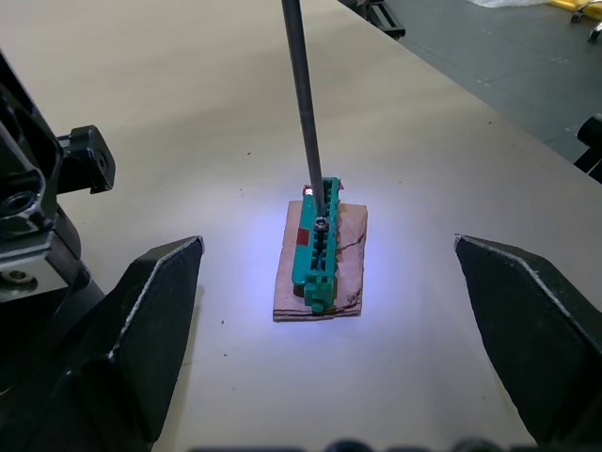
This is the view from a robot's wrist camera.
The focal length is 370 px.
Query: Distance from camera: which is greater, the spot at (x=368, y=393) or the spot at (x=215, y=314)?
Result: The spot at (x=215, y=314).
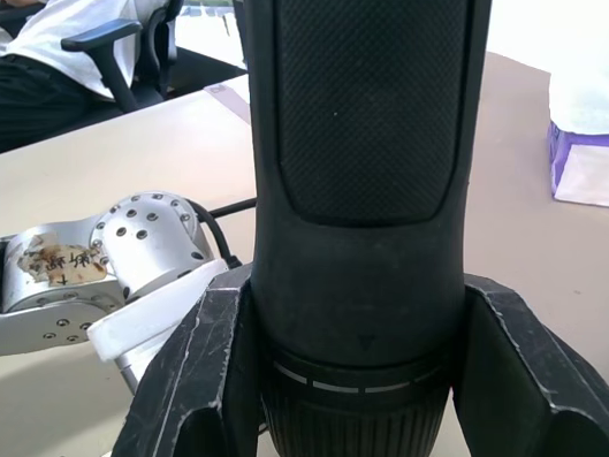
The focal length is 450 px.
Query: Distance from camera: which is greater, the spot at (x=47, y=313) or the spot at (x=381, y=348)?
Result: The spot at (x=47, y=313).
